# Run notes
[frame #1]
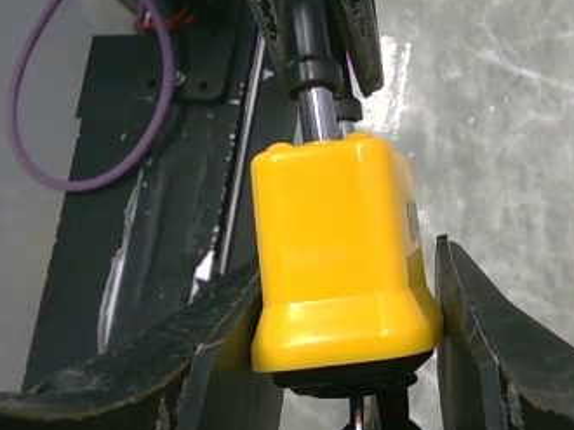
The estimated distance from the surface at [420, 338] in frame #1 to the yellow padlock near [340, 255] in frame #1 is 0.7 inches.
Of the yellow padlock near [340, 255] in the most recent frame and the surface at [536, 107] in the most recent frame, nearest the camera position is the yellow padlock near [340, 255] in the most recent frame.
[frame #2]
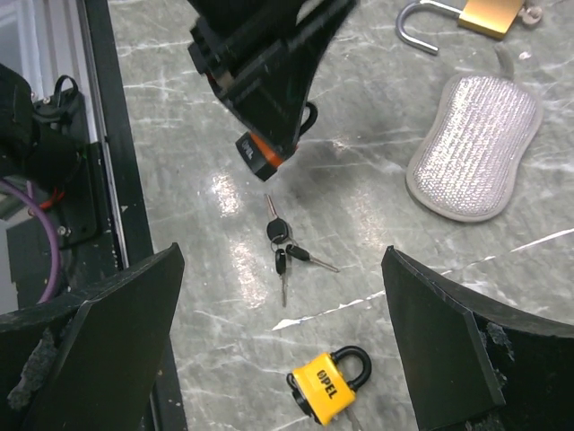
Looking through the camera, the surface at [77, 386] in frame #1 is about 3.0 inches away.
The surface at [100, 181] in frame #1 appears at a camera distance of 19.3 inches.
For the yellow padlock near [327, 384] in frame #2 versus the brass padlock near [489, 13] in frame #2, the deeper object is the brass padlock.
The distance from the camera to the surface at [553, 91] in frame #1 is 16.3 inches.
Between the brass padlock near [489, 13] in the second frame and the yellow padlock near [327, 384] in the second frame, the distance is 15.6 inches.
